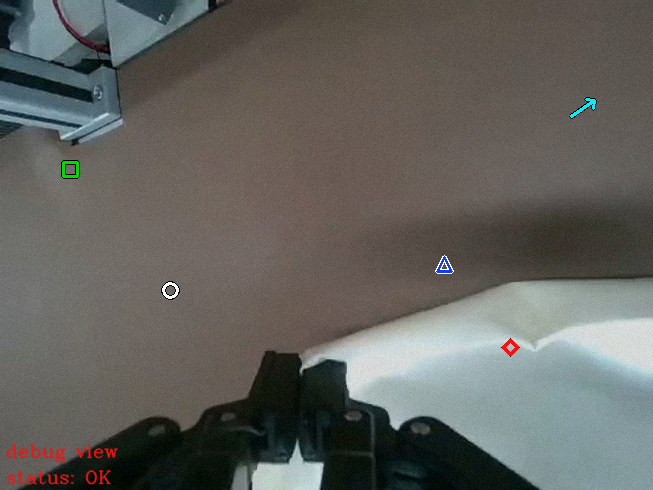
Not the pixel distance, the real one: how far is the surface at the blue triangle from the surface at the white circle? 20.6 cm.
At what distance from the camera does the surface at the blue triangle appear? 19.1 cm.
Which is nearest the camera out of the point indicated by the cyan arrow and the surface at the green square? The point indicated by the cyan arrow.
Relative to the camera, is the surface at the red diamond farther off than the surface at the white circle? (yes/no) No.
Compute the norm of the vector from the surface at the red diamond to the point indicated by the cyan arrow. 10.9 cm.
